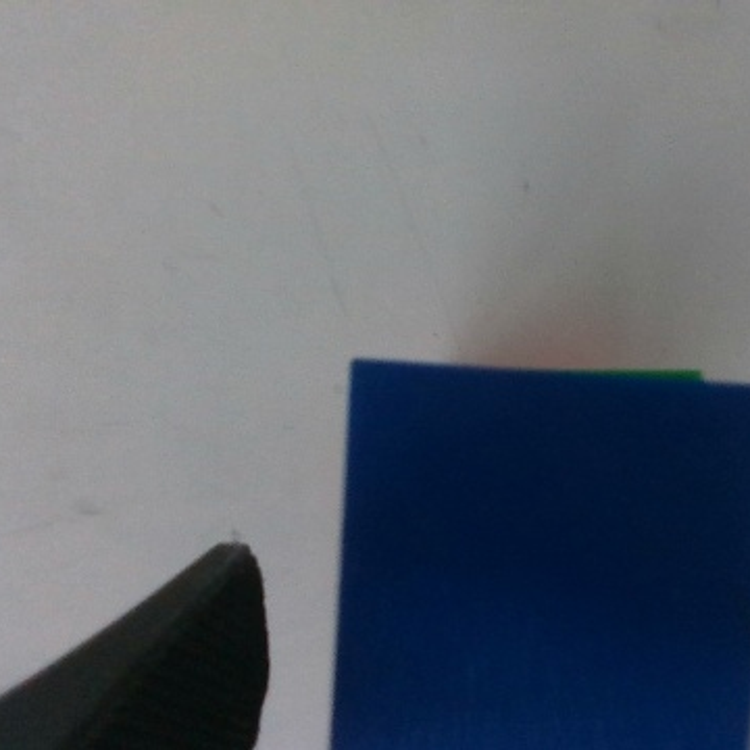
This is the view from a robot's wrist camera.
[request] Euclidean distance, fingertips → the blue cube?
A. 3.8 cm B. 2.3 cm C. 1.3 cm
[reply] A. 3.8 cm
